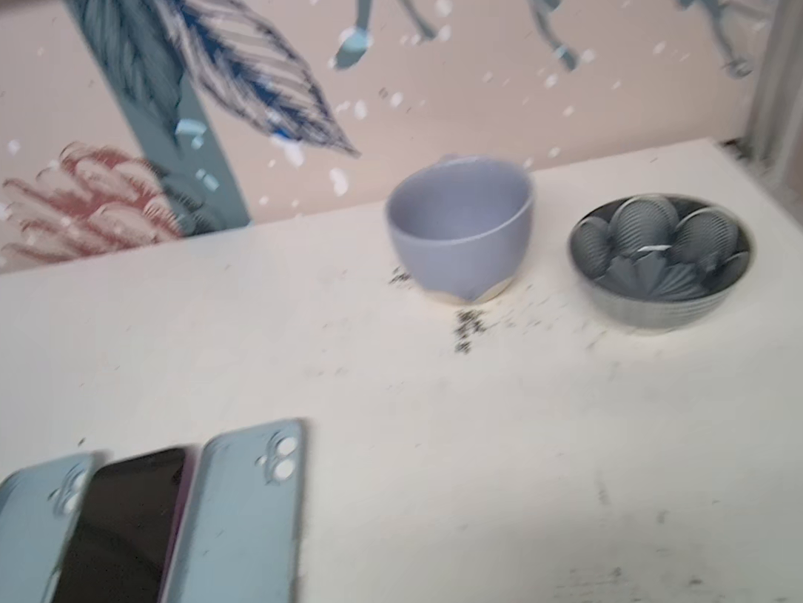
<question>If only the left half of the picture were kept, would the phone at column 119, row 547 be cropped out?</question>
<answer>No.</answer>
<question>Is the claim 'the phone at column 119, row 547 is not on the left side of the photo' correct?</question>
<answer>No.</answer>
